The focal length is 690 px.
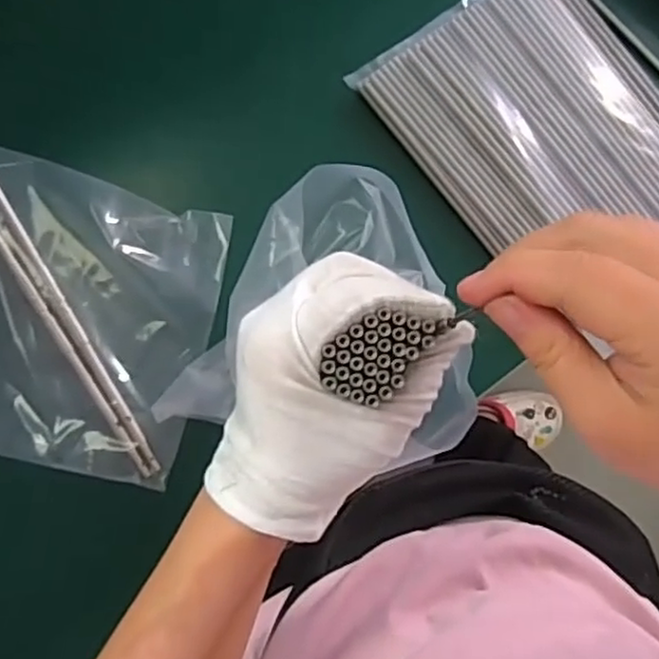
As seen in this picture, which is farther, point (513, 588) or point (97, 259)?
point (97, 259)

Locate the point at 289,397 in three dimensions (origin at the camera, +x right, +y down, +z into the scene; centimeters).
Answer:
(-1.4, 2.4, 26.5)

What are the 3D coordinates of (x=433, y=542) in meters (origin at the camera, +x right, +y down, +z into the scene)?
(0.062, 0.123, 0.414)

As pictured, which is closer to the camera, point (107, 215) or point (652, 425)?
point (652, 425)

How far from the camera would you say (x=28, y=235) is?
0.49 m

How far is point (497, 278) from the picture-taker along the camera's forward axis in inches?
8.69

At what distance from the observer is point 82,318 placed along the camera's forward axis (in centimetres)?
49.7

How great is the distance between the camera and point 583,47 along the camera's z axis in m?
0.53

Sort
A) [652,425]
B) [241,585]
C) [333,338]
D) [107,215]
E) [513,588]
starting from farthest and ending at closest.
[107,215], [513,588], [241,585], [333,338], [652,425]

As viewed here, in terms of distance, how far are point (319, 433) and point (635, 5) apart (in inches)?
19.58

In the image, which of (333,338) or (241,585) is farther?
(241,585)

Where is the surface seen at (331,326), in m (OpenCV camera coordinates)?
(0.002, -0.002, 0.261)

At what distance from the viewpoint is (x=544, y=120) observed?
1.714 ft

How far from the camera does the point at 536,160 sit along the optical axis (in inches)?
20.48

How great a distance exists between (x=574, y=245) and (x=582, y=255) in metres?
0.01

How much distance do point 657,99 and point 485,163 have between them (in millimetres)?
163

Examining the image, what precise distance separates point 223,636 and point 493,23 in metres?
0.46

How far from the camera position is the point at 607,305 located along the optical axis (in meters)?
0.20

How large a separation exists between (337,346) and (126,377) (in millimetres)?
274

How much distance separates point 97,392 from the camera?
1.601 feet

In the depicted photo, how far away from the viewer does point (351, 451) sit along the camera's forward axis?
272 mm

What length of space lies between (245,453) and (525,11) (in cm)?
43.1

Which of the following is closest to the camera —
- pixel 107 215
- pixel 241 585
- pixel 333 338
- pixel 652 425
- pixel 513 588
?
pixel 652 425
